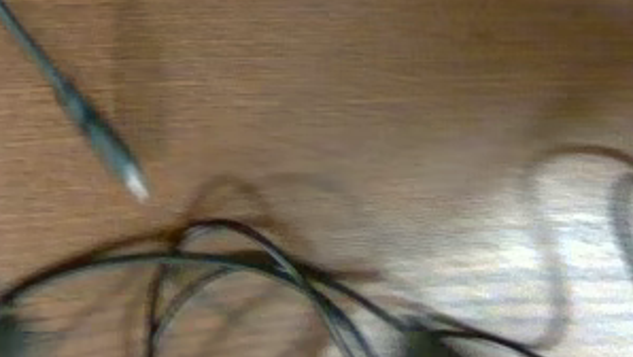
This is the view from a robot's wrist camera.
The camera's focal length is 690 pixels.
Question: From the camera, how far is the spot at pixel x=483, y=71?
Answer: 25.1 centimeters

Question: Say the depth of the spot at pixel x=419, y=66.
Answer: 24.5 centimeters

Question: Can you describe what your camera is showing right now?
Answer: A blurry close-up of a brown, wood-look surface with several dark cables looping across it, a cable with a pale tip at the upper left, and a bright glare at the lower right.

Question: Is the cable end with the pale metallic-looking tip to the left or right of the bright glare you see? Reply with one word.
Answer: Left

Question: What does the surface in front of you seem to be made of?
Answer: It looks like wood or a wood-effect laminate.

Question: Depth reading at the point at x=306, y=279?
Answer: 27.3 centimeters

